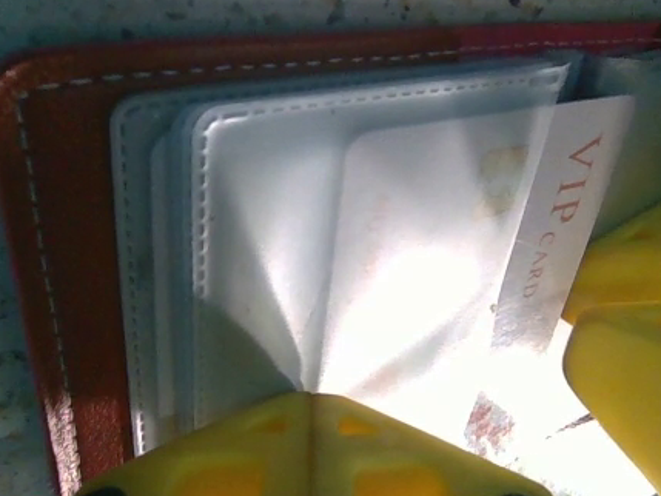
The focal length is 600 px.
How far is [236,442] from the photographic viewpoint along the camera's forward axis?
7.5cm

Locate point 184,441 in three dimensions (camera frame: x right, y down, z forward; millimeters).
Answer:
(-18, 24, 74)

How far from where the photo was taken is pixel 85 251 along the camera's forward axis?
0.217 feet

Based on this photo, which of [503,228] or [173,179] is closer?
[173,179]

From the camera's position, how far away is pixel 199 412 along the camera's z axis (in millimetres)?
84

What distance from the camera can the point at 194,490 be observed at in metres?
0.07

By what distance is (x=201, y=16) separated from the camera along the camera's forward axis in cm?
6.5

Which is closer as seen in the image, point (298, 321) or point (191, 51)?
point (191, 51)

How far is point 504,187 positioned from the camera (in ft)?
0.30

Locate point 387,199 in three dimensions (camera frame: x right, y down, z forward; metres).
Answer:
(0.007, -0.006, 0.080)

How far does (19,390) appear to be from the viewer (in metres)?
0.08

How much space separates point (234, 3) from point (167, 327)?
40 millimetres

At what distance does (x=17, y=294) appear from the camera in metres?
0.07

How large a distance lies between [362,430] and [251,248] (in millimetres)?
28

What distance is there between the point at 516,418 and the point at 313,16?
0.331 feet

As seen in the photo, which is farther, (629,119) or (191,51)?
(629,119)

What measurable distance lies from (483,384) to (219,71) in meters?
0.08

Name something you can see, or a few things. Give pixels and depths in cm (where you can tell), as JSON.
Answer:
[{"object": "clear pocket", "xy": [318, 239]}, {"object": "open red wallet", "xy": [42, 302], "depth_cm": 6.7}]
